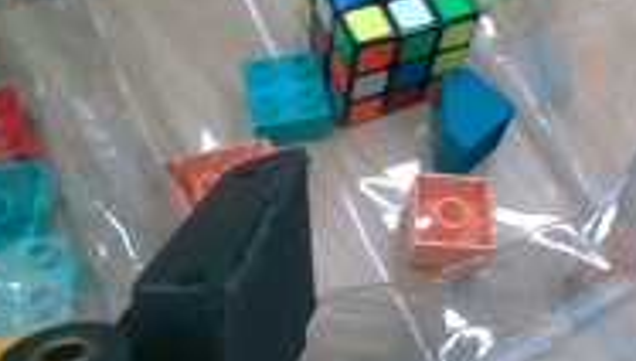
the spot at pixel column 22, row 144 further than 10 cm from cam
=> Yes
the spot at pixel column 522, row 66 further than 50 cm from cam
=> No
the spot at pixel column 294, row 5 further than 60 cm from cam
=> No
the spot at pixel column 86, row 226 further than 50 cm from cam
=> No
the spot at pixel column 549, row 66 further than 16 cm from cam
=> Yes
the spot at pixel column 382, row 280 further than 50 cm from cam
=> No
